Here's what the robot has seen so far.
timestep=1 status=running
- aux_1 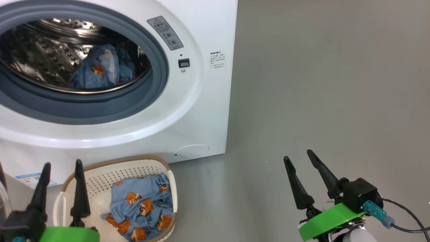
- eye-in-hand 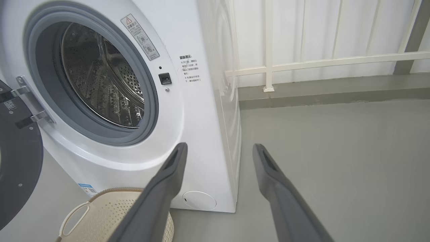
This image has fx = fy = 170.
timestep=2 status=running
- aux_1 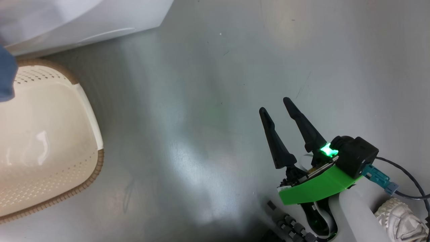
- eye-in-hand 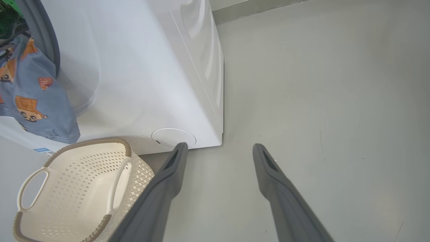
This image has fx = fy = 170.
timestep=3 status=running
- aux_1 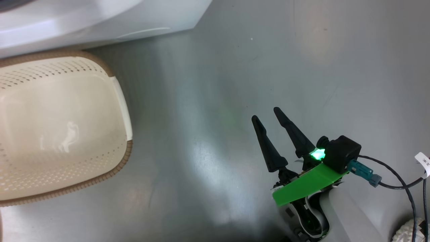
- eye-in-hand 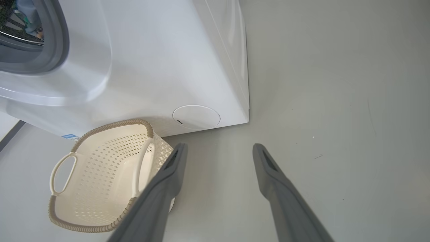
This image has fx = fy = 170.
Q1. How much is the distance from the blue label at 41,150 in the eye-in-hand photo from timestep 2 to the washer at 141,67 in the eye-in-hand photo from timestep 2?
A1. Roughly 50.5 centimetres

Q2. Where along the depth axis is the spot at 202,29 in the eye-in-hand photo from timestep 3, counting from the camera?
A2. Roughly 19.0 centimetres

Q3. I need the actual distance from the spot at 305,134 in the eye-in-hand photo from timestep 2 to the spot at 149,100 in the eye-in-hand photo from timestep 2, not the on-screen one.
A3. Roughly 34.9 centimetres

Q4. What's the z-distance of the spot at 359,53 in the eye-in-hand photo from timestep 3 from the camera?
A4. Roughly 35.9 centimetres

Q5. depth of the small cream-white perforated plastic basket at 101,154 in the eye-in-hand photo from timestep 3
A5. Roughly 46.5 centimetres

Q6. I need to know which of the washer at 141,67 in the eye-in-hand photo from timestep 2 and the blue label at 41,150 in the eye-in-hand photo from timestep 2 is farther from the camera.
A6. The blue label

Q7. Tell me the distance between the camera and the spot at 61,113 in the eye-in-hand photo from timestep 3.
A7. Roughly 36.9 centimetres

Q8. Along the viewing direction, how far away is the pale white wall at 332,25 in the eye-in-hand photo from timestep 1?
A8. Roughly 83.2 centimetres

